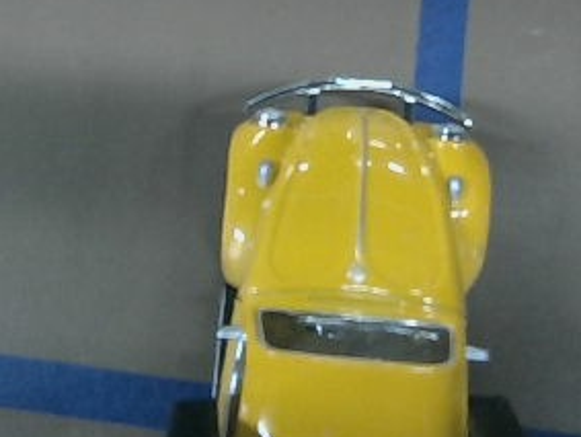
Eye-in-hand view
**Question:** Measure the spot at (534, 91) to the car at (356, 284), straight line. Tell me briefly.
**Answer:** Around 8 centimetres.

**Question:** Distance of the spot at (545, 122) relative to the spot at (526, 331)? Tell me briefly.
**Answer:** My estimate is 4 centimetres.

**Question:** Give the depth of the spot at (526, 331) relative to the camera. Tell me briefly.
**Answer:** 20 centimetres.

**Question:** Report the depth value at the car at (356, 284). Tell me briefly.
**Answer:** 15 centimetres or so.

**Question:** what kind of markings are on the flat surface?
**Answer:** straight blue stripes, like tape

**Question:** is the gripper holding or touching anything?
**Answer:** can't tell for sure, maybe the yellow car

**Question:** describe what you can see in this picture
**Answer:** a shiny yellow model car with silver trim is seen from above, with its front end pointing to the top of the photo. it's on a plain greyish brown surface marked with blue stripes. there are dark shapes on both sides of the car at the bottom edge.

